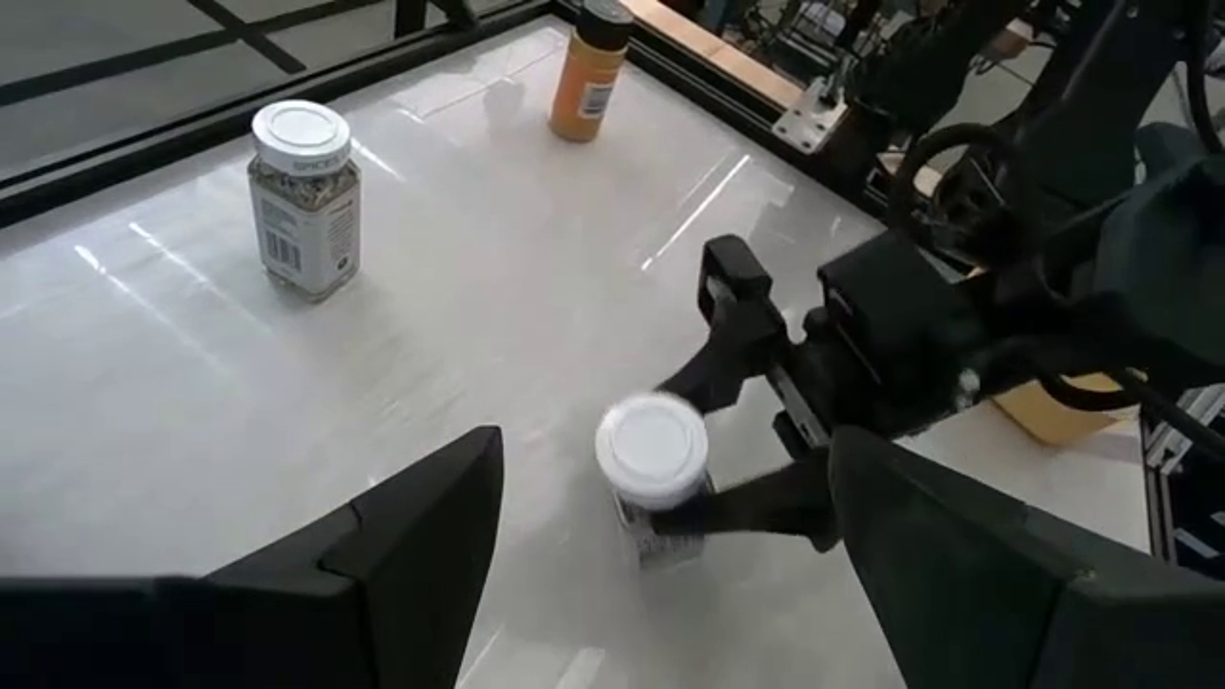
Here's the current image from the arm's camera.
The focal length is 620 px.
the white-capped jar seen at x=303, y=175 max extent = 109mm.
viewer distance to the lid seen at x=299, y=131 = 305mm.
